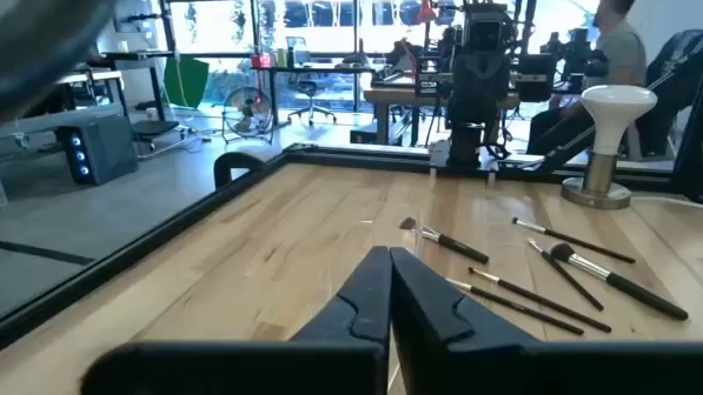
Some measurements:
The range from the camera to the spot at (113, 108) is 3296 mm.
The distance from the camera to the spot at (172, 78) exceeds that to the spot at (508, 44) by 3859 mm.
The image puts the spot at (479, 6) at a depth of 546 mm.
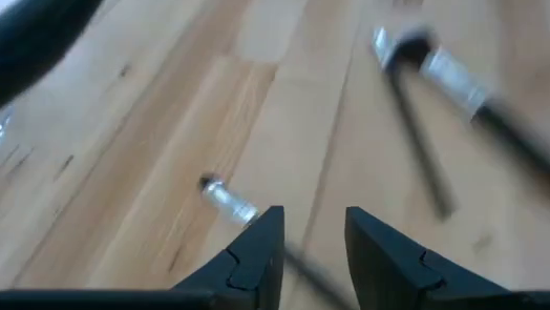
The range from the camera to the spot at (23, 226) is 170 mm.
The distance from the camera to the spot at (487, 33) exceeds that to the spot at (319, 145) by 45 mm.
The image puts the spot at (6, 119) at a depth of 216 mm.
